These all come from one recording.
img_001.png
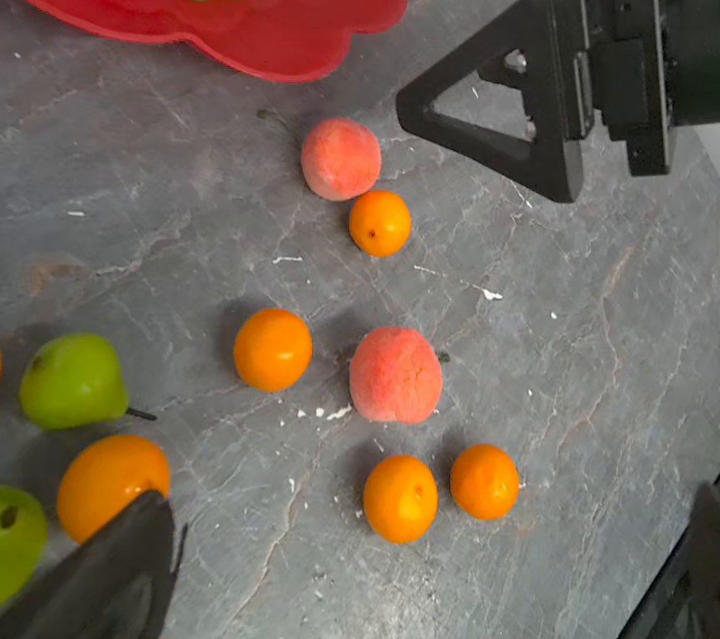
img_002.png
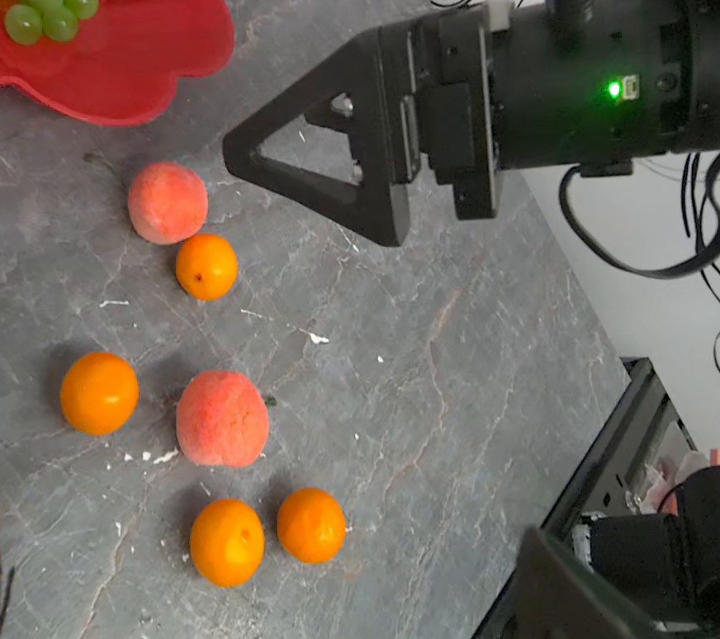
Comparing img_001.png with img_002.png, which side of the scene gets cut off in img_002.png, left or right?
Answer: Left.
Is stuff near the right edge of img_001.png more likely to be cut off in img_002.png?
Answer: No.
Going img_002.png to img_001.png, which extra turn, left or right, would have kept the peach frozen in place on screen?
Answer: Right.
